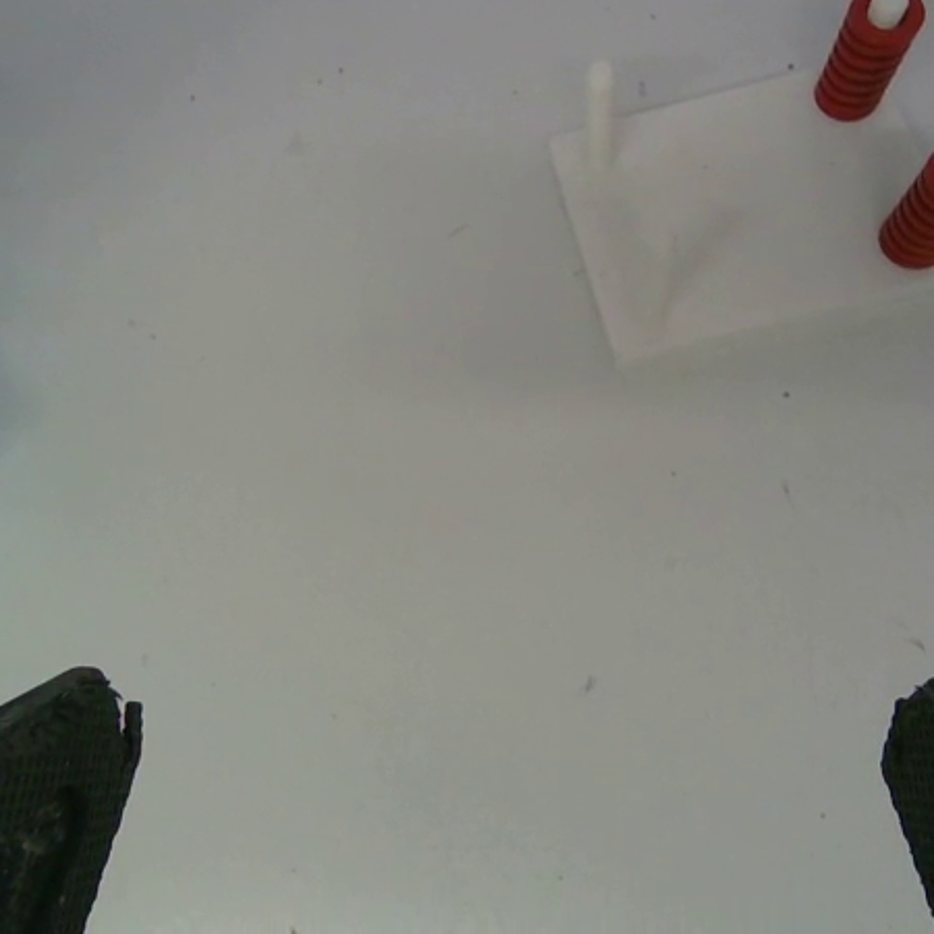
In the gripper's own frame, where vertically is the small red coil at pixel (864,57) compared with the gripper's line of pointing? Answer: Up by 66 millimeters
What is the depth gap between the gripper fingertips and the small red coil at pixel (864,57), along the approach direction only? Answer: ~303 millimeters
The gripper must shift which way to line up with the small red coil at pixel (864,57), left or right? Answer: Right
